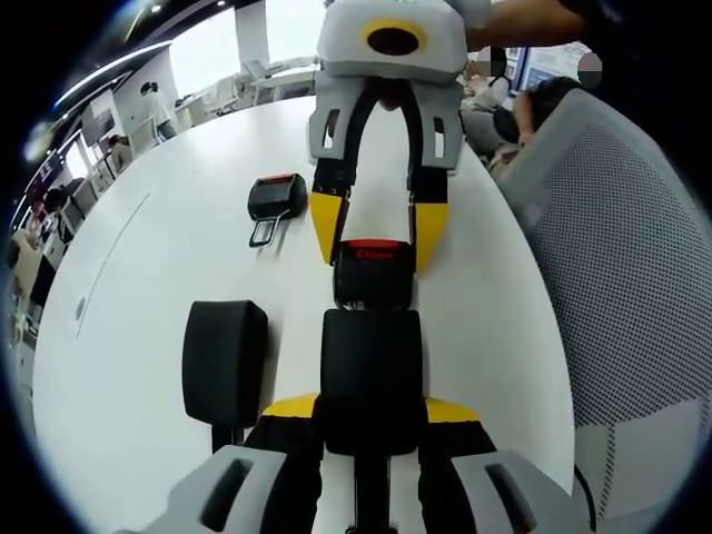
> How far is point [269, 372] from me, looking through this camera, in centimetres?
13.4 centimetres.
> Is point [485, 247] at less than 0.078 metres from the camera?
No.
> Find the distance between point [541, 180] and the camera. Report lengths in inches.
7.3 inches.
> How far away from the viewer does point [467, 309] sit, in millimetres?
157 millimetres.
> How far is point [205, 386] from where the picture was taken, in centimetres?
10.0 centimetres.
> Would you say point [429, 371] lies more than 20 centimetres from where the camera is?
No.
